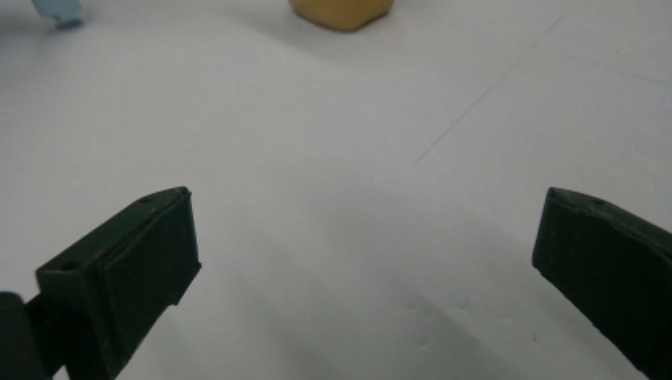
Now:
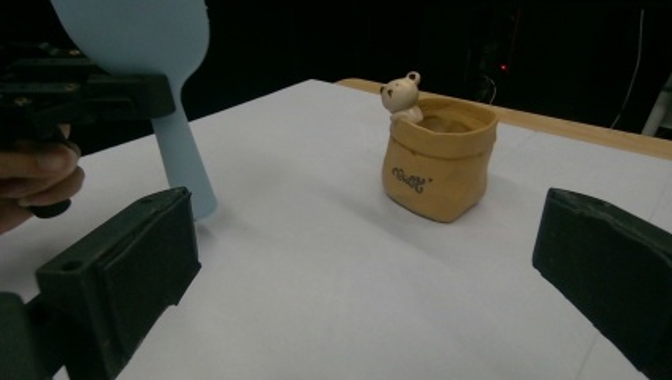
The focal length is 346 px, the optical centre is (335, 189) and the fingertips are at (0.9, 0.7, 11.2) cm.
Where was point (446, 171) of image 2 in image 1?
out of view
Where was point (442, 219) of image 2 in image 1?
[345, 27]
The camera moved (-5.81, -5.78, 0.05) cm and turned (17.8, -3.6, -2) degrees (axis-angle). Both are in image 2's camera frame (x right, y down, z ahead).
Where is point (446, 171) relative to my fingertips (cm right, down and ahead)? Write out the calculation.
In image 1: out of view, so can't triangulate
Estimated depth ≈ 24.5 cm
Right of the camera = (x - centre x) * depth / focal length = (446 - 335) * 24.5 / 346 = 7.9 cm
Down from the camera = (y - centre y) * depth / focal length = (171 - 189) * 24.5 / 346 = -1.3 cm
Offset = (right, down, depth) - fingertips = (7.9, -1.3, 24.5) - (0.9, 0.7, 11.2) = (7.0, -2.0, 13.3) cm
Is that point where the fingertips would close? no
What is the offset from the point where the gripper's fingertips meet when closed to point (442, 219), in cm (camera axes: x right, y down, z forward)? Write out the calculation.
In image 1: (345, 27)
Lens distortion: small
Corrected for the turn = (345, 27) rotated by (-17.8, 3.6, 2) degrees = (369, 145)
Parallax in y = 145 - 219 = -74 px
Pixels from centre = 145 - 189 = -44 px
Depth = (focal length * move down - pixels from centre * move ahead) / parallax = (346 * (-5.78) - (-44) * 0.05) / (-74) = (-1999.88 - (-2.2)) / (-74) = -1997.68 / (-74) = 27.0 cm
Right of the camera = (x - centre x) * depth / focal length = (442 - 335) * 27.0 / 346 = 8.3 cm
Down from the camera = (y - centre y) * depth / focal length = (219 - 189) * 27.0 / 346 = 2.3 cm
Offset = (right, down, depth) - fingertips = (8.3, 2.3, 27.0) - (0.9, 0.7, 11.2) = (7.4, 1.6, 15.8) cm
Is that point where the fingertips would close? no
